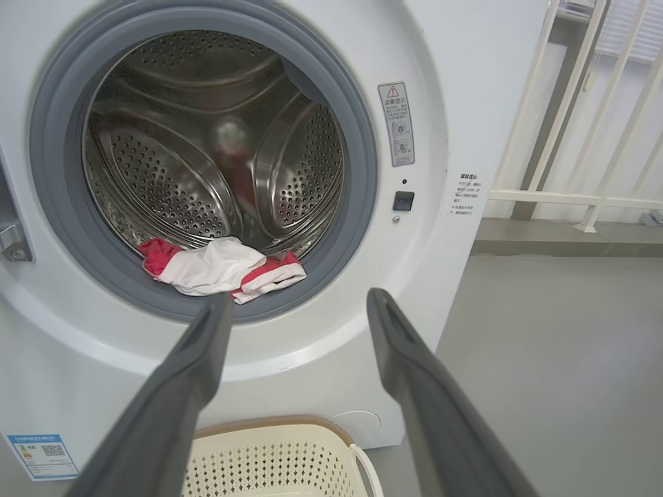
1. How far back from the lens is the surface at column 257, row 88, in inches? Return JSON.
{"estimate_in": 21}
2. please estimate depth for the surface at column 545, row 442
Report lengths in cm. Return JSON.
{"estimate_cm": 61}
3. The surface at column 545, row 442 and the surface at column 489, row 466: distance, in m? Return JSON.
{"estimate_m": 0.73}
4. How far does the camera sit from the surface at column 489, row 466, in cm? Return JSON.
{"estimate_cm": 5}
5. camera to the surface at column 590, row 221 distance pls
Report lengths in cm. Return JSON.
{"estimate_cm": 140}
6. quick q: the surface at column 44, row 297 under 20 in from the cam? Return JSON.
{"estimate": true}
